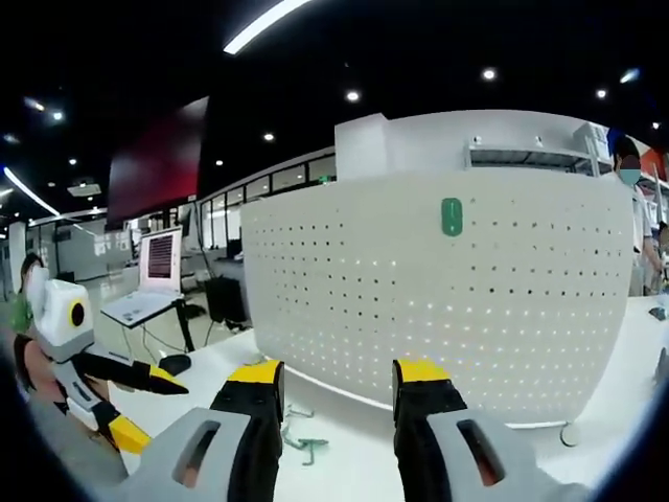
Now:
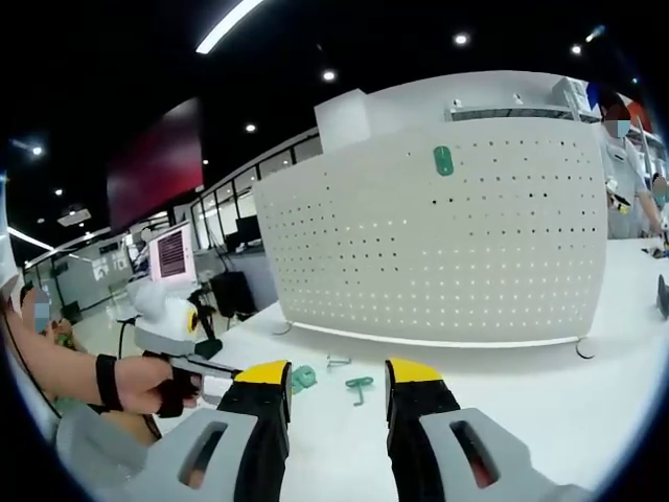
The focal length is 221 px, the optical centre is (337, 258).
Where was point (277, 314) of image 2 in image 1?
[250, 342]
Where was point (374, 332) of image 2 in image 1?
[344, 386]
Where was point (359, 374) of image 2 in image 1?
[314, 434]
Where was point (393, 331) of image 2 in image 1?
[364, 390]
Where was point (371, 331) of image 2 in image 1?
[341, 385]
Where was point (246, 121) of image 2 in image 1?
[264, 129]
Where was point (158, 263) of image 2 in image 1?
[147, 261]
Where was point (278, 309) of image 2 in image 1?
[252, 337]
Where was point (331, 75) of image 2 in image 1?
[355, 96]
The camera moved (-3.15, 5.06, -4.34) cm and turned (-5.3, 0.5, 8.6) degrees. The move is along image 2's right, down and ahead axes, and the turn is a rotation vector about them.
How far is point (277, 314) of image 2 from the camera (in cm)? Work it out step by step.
Same point in image 1: (250, 342)
Lens distortion: too large to triangulate
Depth ≈ 63.8 cm
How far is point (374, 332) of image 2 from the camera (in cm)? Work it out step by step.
Same point in image 1: (344, 386)
Lens distortion: too large to triangulate
Depth ≈ 42.4 cm
